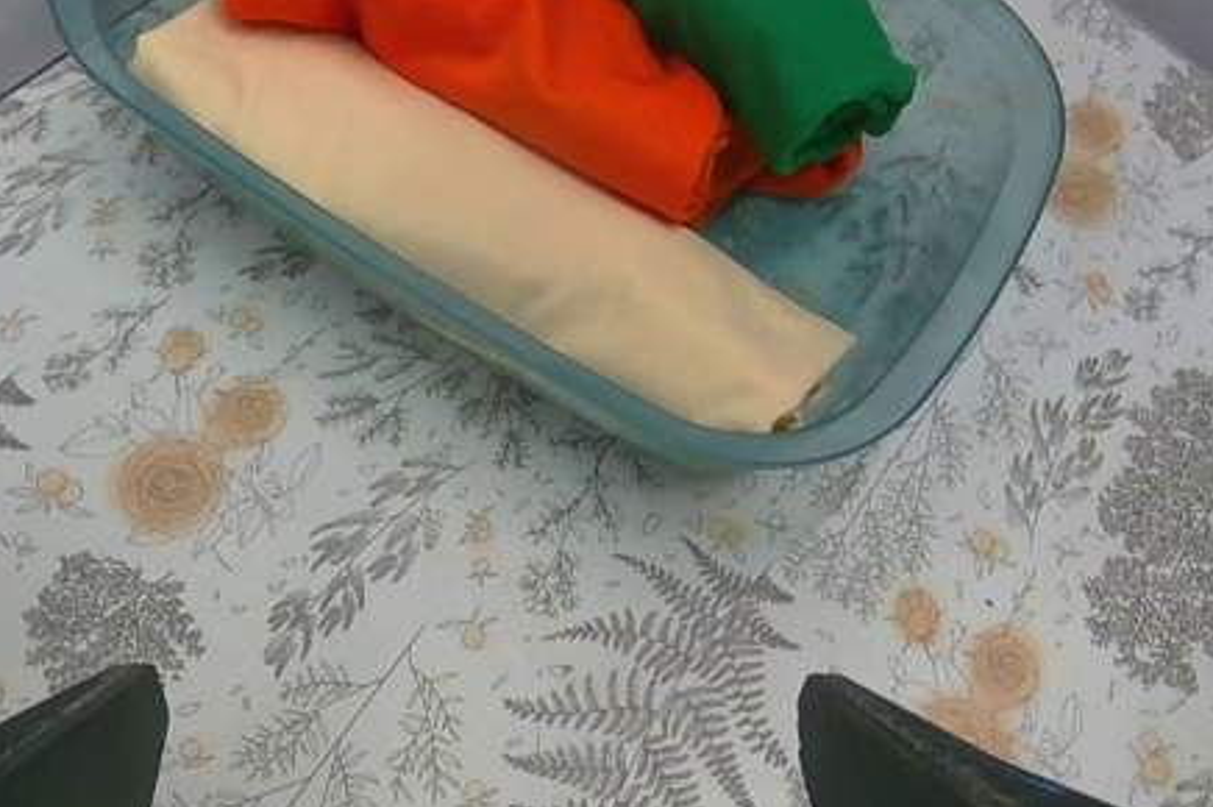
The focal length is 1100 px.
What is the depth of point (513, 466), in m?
0.426
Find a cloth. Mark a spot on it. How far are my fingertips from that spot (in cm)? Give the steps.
Where the fingertips would meet: at (477, 696), depth ≈ 14.9 cm
Cloth: at (605, 282), depth ≈ 38.3 cm
Forward = object depth - fingertip depth = 38.3 - 14.9 = 23.4 cm
Right of the fingertips ≈ 4.3 cm
Down from the fingertips ≈ -11.7 cm
Straight-line distance = sqrt(forward^2 + right^2 + down^2) = sqrt(23.4^2 + 4.3^2 + (-11.7)^2) = 26.5 cm
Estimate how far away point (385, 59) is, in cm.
41.7
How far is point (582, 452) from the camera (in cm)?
43.1
